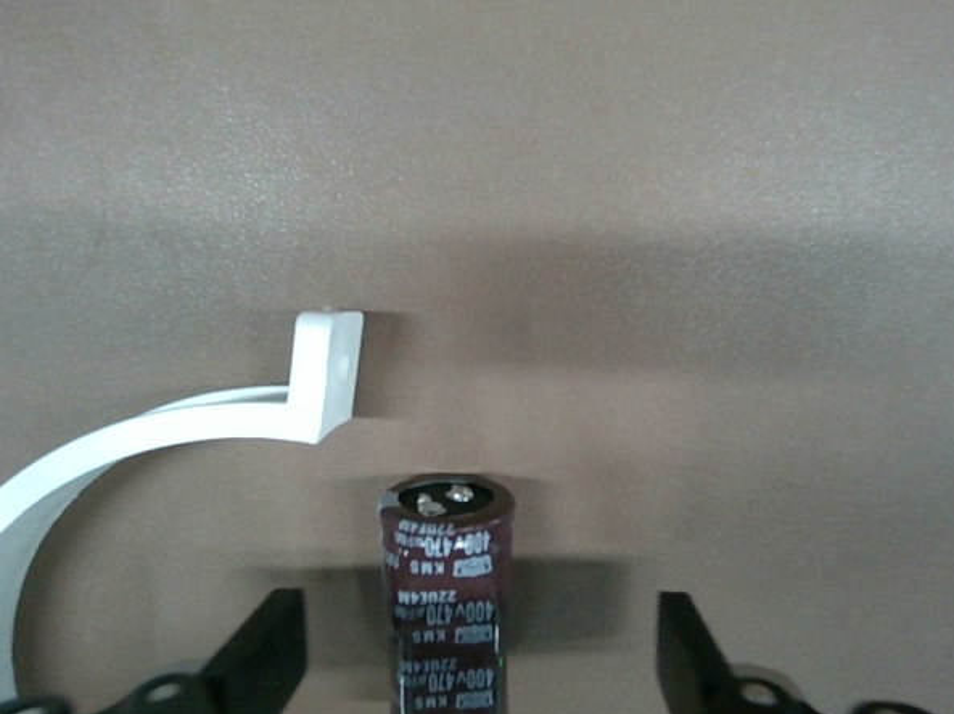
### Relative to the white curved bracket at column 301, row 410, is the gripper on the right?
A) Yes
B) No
A)

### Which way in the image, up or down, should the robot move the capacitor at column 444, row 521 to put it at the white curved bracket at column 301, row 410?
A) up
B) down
A)

